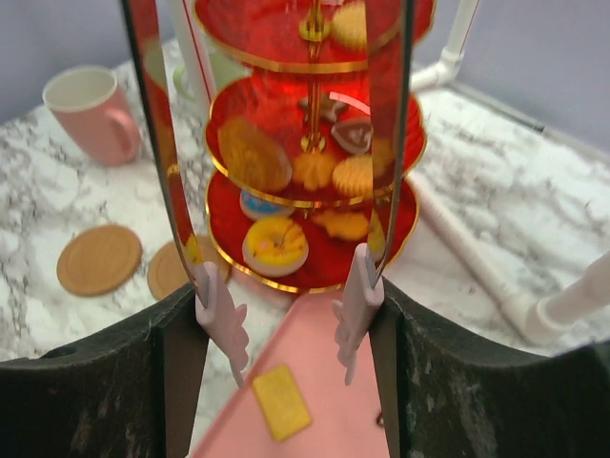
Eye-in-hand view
Could you tell me how long the yellow biscuit is in the real world? Answer: The length of the yellow biscuit is about 5.6 centimeters.
Measure the width of the yellow biscuit from the image. Answer: The width across the yellow biscuit works out to 3.6 centimeters.
Which of the yellow biscuit or the stand is the shorter distance from the camera? Answer: Depth-wise, of the yellow biscuit and the stand, the nearer is the stand.
Compute the norm of the vector from the yellow biscuit near (280,402) to the stand near (307,202). Answer: The yellow biscuit and the stand sit about 17.9 centimeters from each other.
